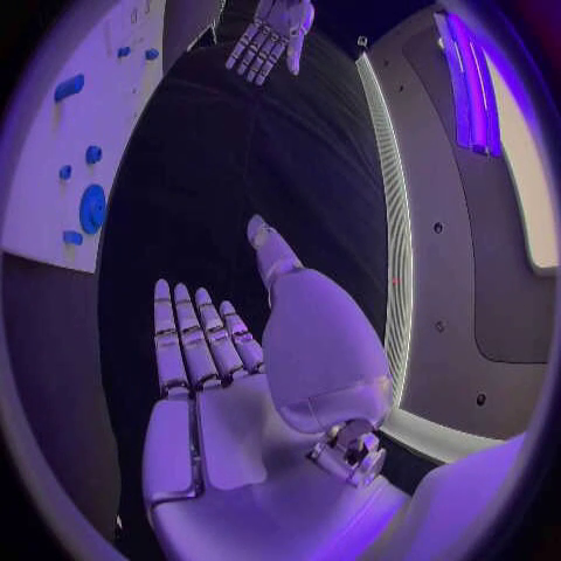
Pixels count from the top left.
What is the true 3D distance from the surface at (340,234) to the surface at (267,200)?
50.5 cm.

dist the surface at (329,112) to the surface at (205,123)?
103.6 cm.

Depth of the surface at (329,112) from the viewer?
98.7 cm.

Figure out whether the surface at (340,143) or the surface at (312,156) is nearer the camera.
The surface at (312,156).

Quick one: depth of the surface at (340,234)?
93.1 cm.

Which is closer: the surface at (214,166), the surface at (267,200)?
The surface at (214,166).

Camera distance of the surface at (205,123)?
55.7 cm.

